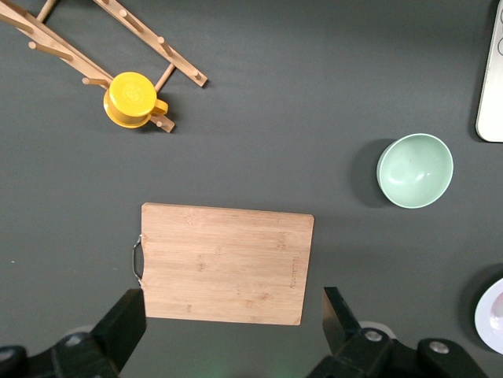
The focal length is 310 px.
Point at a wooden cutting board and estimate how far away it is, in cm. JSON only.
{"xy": [218, 264], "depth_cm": 60.5}
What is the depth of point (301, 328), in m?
0.650
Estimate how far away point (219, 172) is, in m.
0.580
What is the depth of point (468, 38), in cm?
54.8
